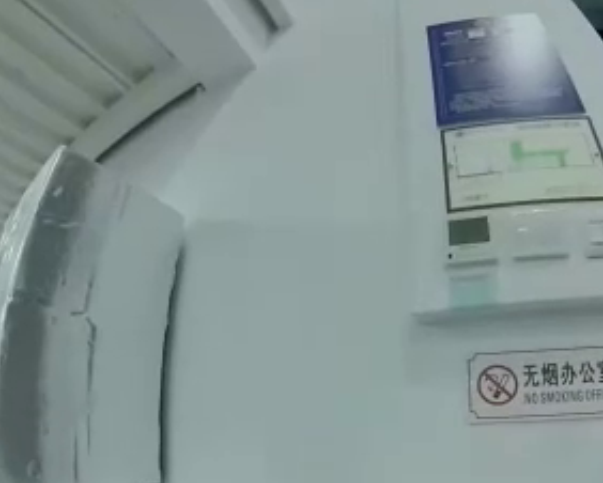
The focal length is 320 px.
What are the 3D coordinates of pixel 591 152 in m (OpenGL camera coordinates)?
(0.486, 0.206, -0.454)

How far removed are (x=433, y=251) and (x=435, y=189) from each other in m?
0.129

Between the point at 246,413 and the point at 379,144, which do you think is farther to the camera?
the point at 379,144

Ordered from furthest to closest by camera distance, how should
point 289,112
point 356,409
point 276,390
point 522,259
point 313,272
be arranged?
point 289,112
point 313,272
point 276,390
point 356,409
point 522,259

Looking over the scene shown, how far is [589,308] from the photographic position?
1.204 ft

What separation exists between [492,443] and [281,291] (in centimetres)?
50.0

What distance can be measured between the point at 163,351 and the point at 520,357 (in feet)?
2.544

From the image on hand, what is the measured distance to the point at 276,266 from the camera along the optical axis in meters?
0.728

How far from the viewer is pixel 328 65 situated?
1051mm

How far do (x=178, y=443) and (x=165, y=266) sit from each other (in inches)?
16.83

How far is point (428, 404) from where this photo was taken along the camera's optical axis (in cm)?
42.9

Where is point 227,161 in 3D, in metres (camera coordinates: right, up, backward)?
(-0.218, 0.238, -1.033)

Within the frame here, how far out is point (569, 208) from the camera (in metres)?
0.423

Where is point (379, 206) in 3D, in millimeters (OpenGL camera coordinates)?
(154, 76, -671)

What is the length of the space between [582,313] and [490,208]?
23.3cm

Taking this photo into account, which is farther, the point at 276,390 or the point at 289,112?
the point at 289,112

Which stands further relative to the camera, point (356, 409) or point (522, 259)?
point (356, 409)

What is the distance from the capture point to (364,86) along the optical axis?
0.902m

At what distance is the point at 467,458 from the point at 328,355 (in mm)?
304

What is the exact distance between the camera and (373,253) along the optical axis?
623 millimetres

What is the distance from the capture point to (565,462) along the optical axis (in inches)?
10.78

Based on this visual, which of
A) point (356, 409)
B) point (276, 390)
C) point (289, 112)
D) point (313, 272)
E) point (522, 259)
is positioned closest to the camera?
point (522, 259)

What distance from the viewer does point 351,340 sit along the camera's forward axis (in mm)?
554
